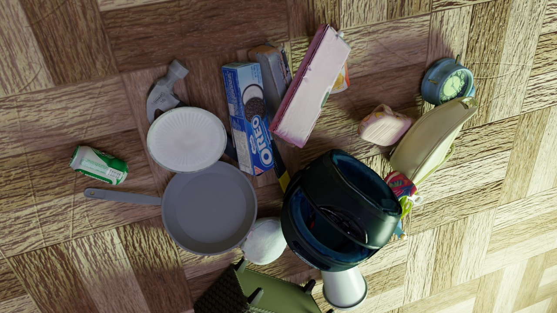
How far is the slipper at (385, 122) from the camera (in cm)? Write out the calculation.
Edges: (364, 117), (401, 136)
Actual size across the view ≈ 9.8 cm
Size in pixels = sqrt((401 - 364)^2 + (136 - 117)^2) = 42 px
Focal length ≈ 400 px
Depth = focal length * actual size / size in pixels = 400 * 9.8 / 42 = 93.3 cm
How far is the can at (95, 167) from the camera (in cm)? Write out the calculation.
Edges: (72, 154), (127, 175)
Actual size across the view ≈ 11.4 cm
Size in pixels = sqrt((127 - 72)^2 + (175 - 154)^2) = 59 px
Depth = focal length * actual size / size in pixels = 400 * 11.4 / 59 = 77.3 cm
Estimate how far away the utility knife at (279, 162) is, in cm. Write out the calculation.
Edges: (270, 141), (287, 185)
Actual size across the view ≈ 11.0 cm
Size in pixels = sqrt((287 - 270)^2 + (185 - 141)^2) = 47 px
Depth = focal length * actual size / size in pixels = 400 * 11.0 / 47 = 93.6 cm
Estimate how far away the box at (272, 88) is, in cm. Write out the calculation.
Edges: (251, 49), (274, 117)
Actual size across the view ≈ 14.7 cm
Size in pixels = sqrt((274 - 251)^2 + (117 - 49)^2) = 72 px
Depth = focal length * actual size / size in pixels = 400 * 14.7 / 72 = 81.7 cm
